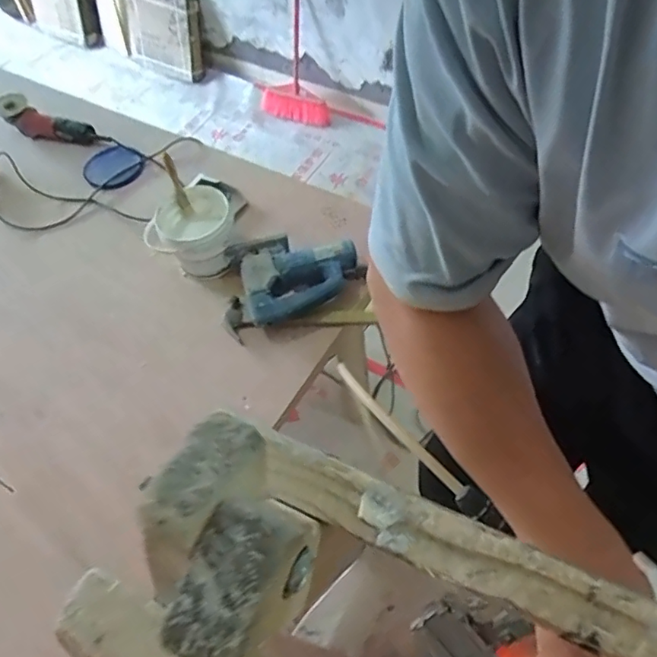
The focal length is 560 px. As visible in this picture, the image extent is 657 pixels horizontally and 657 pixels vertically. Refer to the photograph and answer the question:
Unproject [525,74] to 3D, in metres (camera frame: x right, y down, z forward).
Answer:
(0.082, -0.106, 0.235)

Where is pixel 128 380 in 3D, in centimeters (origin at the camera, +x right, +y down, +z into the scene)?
(-39.6, 10.3, 111.5)

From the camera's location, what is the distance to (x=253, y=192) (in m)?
1.358

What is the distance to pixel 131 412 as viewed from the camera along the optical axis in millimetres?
1070

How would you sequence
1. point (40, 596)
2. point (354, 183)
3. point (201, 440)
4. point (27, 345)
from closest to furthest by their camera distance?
point (201, 440) → point (40, 596) → point (27, 345) → point (354, 183)

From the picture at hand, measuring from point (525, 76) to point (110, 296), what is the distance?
1134 millimetres

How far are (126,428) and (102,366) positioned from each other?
0.533 feet

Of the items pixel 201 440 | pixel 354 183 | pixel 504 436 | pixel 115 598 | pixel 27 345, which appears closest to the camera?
pixel 201 440

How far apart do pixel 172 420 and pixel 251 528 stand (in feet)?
3.077

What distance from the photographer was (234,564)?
169 mm

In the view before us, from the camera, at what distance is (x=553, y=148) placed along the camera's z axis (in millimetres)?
250

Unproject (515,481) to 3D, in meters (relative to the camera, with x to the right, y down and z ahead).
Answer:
(0.127, 0.104, 0.383)

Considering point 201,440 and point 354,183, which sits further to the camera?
point 354,183

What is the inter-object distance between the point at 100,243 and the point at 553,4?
1.224m

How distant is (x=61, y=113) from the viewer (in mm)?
1444

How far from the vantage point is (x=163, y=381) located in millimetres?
1087

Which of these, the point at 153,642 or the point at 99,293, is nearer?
the point at 153,642

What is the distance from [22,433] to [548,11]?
1089 millimetres

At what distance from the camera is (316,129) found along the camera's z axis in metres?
2.648

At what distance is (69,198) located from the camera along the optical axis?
1342 millimetres

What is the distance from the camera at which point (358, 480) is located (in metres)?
0.236

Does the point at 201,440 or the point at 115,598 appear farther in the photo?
the point at 115,598

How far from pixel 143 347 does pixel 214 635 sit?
1.068m
